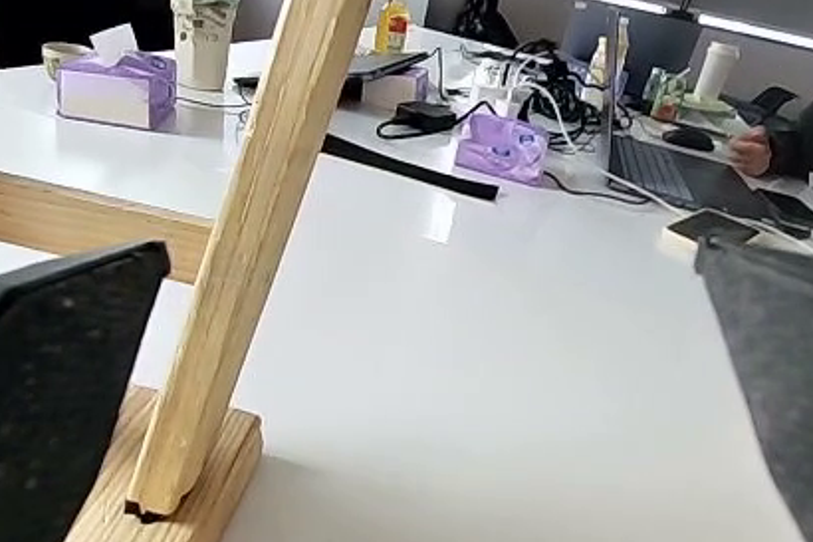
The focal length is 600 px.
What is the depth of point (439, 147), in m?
0.772
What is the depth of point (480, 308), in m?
0.450
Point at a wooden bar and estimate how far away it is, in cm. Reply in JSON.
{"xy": [326, 8], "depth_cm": 16.6}
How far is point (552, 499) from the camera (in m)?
0.303
